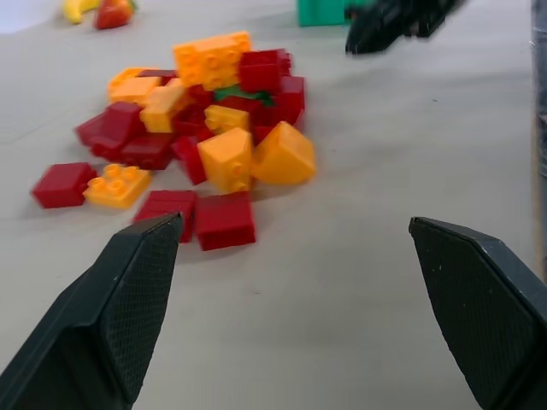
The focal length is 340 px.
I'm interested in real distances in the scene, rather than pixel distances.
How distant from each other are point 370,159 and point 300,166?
0.054 m

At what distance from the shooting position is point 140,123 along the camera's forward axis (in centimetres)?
25.5

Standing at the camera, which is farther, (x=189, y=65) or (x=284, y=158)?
(x=189, y=65)

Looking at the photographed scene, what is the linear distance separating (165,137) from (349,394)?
0.209m

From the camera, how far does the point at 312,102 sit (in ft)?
0.975

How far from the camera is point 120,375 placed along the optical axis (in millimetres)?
62

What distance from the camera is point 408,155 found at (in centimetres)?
22.6

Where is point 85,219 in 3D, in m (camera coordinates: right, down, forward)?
(-0.117, 0.008, 0.208)

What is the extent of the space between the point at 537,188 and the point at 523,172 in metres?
0.015

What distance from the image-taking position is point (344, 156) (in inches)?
9.14

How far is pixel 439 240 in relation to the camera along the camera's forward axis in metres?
0.086

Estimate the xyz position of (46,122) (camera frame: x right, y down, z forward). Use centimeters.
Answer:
(-21.3, -7.9, 31.2)

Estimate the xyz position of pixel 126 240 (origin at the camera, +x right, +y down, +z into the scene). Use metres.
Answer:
(-0.032, 0.008, 0.073)

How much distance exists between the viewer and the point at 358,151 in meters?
0.236

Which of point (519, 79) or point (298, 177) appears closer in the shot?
point (298, 177)

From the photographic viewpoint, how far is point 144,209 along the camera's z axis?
7.52 inches

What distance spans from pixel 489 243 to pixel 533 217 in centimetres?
13.9

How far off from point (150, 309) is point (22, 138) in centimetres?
30.3

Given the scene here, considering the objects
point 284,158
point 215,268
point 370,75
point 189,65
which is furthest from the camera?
point 370,75

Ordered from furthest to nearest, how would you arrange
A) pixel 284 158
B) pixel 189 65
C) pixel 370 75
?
pixel 370 75 → pixel 189 65 → pixel 284 158

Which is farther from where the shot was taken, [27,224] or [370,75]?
[370,75]

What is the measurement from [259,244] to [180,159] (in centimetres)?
8.8

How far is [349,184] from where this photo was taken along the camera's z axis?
0.689 ft
